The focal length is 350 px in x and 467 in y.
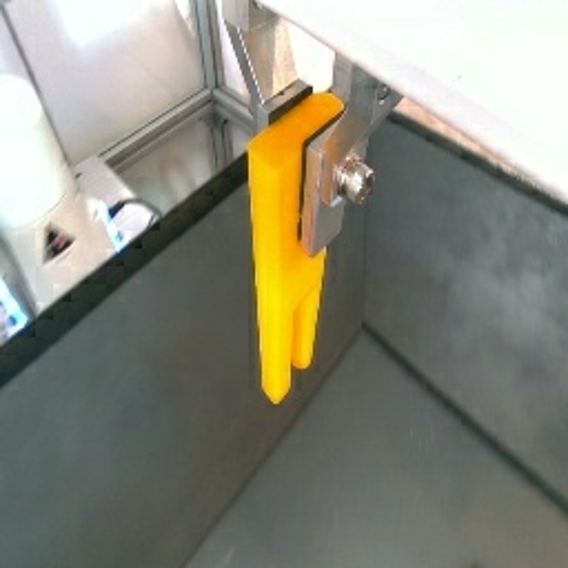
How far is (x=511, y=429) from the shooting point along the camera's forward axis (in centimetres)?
39.1

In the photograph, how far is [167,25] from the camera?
2.514ft

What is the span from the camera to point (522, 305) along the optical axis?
387mm

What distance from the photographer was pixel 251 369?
1.277 ft

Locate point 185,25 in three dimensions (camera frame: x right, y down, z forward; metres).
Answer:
(-0.212, -0.451, 0.793)

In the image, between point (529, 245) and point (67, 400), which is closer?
point (67, 400)

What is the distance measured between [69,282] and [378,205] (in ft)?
1.33

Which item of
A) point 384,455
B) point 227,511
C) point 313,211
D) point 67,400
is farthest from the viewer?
point 384,455

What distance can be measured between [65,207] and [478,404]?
0.53m

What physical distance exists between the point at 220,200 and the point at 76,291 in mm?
158

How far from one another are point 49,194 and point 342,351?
386 mm

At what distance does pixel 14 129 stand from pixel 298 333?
0.34 m

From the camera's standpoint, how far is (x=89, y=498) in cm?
30.4

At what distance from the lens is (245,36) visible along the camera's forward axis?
0.11 m

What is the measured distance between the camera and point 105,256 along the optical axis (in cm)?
46.8

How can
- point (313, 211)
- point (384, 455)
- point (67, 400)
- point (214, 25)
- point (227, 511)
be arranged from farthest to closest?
point (214, 25) > point (384, 455) > point (227, 511) > point (67, 400) > point (313, 211)

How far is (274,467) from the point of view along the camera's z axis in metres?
0.40

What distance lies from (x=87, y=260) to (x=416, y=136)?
43.9 centimetres

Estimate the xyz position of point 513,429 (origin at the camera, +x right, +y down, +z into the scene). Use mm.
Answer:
(268, 121, 390)

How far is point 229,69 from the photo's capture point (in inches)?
32.49

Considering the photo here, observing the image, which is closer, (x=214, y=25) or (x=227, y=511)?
(x=227, y=511)

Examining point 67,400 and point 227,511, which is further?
point 227,511

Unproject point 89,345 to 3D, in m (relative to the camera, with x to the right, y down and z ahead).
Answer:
(-0.166, 0.039, 0.305)
